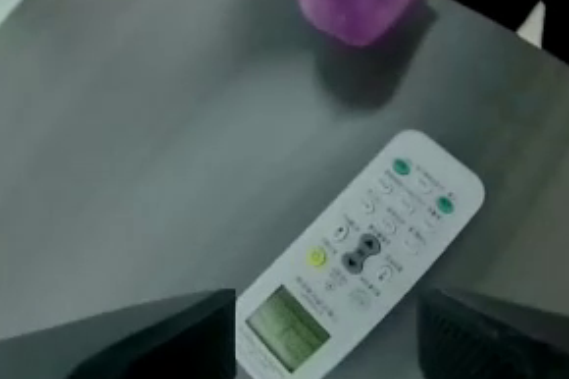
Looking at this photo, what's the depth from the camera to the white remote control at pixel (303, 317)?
11.6 cm

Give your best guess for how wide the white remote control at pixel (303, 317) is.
4.8 cm

